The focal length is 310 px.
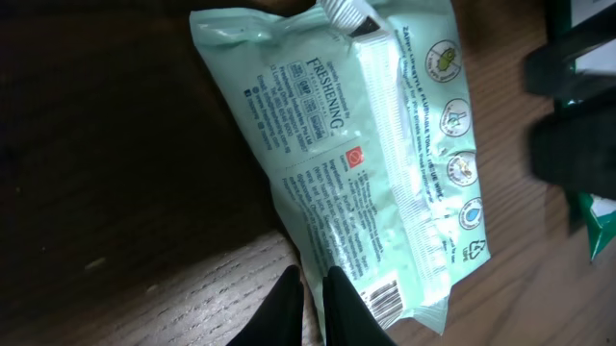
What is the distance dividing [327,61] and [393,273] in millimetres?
70

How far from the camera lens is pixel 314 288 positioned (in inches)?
4.15

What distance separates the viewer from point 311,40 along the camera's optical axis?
0.279ft

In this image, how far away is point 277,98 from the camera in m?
0.082

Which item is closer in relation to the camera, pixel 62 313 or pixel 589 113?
pixel 589 113

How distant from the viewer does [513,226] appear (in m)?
0.171

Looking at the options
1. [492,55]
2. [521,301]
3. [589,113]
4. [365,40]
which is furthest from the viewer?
[521,301]

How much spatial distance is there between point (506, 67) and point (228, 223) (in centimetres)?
14.7

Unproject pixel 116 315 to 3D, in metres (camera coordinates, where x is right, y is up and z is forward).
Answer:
(-0.059, -0.043, 0.094)

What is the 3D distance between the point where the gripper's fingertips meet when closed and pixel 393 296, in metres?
0.032

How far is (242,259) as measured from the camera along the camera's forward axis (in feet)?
0.355

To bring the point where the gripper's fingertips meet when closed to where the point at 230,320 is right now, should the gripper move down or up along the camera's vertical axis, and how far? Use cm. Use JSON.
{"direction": "down", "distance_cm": 1.8}

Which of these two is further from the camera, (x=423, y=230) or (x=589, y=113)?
(x=423, y=230)

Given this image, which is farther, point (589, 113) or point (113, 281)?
point (113, 281)

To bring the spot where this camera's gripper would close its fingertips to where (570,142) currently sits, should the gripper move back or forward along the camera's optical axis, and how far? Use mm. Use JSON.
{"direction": "back", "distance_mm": 27}

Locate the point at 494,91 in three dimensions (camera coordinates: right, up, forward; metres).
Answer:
(0.088, 0.039, 0.149)

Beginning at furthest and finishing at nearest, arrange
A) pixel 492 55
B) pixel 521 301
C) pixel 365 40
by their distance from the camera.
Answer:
pixel 521 301
pixel 492 55
pixel 365 40

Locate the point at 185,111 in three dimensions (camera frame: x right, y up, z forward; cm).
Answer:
(-3.8, 1.9, 9.4)

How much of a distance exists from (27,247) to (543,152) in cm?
13.3

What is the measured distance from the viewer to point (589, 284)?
0.218 meters

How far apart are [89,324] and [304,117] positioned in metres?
0.088

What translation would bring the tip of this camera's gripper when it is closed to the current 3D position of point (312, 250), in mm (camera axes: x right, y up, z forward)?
(2, 10, 1)

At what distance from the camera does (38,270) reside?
0.277 feet

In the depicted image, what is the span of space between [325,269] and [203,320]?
47mm

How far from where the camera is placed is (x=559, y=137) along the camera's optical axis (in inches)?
2.70

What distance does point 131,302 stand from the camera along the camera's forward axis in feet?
0.313

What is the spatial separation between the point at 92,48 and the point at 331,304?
0.090m
